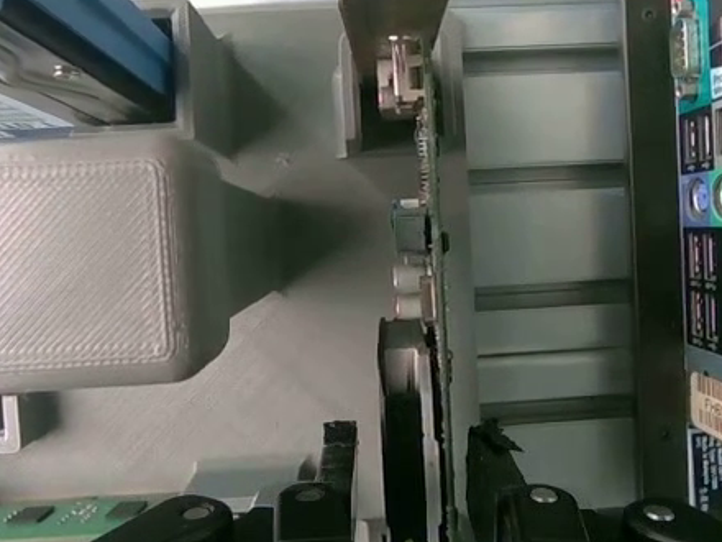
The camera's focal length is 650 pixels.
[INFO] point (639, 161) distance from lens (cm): 20
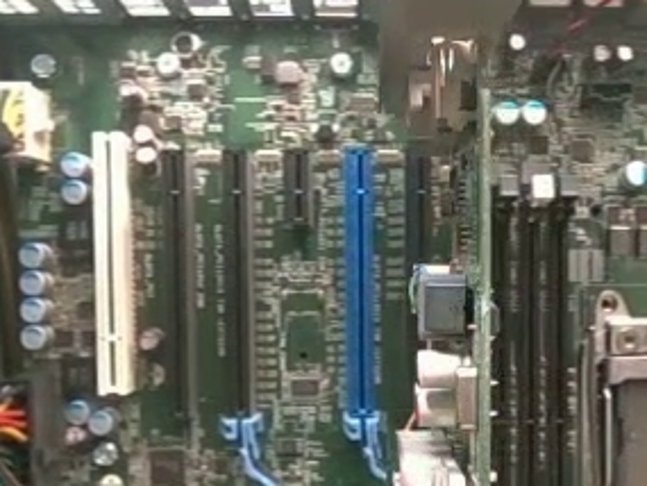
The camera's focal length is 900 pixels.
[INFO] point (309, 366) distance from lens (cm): 31
